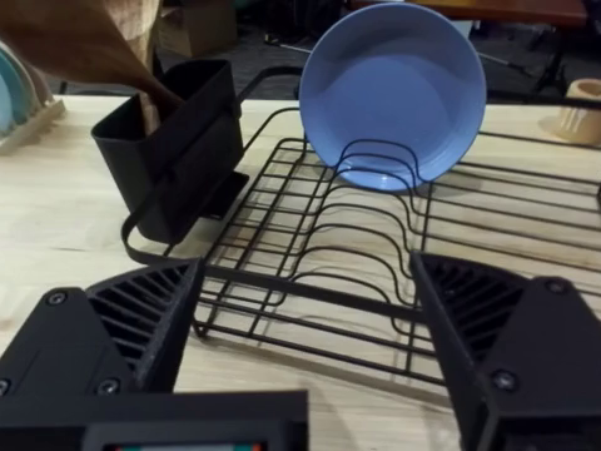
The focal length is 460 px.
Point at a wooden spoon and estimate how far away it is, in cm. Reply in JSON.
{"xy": [63, 35], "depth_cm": 28.3}
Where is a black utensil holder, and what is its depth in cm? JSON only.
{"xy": [174, 163], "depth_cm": 34.7}
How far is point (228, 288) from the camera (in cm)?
37.9
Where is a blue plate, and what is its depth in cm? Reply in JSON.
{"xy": [393, 93], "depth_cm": 45.3}
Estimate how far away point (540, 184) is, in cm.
49.1
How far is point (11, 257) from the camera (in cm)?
41.2
